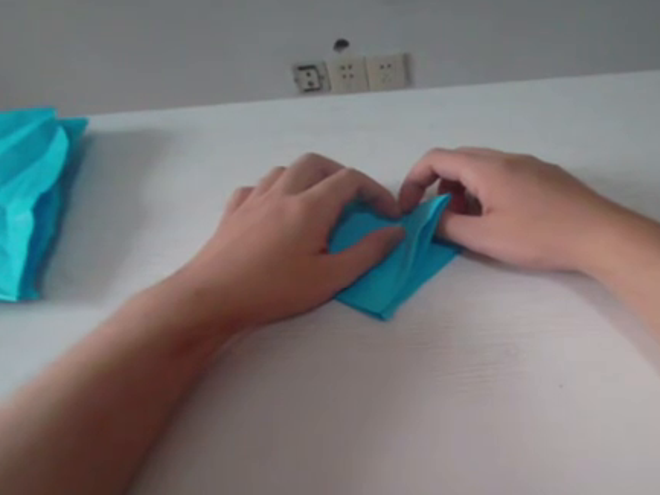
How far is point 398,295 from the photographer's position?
275mm

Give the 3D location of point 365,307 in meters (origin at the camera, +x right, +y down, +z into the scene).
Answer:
(0.020, 0.045, 0.272)

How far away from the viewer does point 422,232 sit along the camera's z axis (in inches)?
11.27

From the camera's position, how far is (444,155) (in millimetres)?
302

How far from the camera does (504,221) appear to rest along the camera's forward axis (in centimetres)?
26.4

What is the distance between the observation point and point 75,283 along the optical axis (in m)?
0.333

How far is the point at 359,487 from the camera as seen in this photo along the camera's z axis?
0.633ft

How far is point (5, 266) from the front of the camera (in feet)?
1.110

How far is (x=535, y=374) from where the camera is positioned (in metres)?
0.226

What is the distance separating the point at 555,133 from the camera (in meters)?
0.380

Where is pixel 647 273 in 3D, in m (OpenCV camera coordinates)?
(0.153, 0.014, 0.213)
